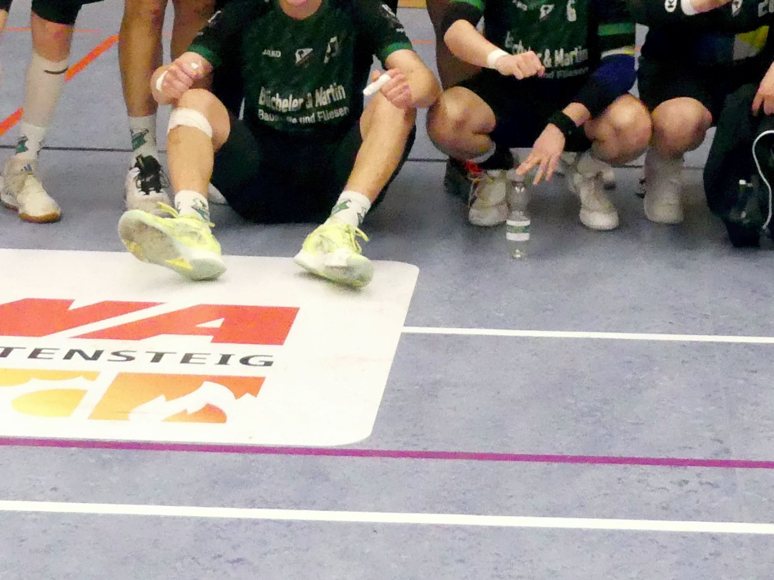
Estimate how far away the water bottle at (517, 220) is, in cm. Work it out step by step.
Edges: (517, 173), (517, 258)
Real size parallel to the image plane ≈ 23.2 cm
Size in pixels = 258 − 173 = 85 px
Focal length ≈ 2550 px
Depth = focal length × real size ÷ size in pixels = 2550 × 23.2 ÷ 85 = 696.0 cm
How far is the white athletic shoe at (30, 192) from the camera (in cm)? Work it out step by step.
Edges: (11, 155), (46, 222)
Real size parallel to the image plane ≈ 21.9 cm
Size in pixels = √((46 − 11)² + (222 − 155)²) = 76 px
Depth = focal length × real size ÷ size in pixels = 2550 × 21.9 ÷ 76 = 734.8 cm
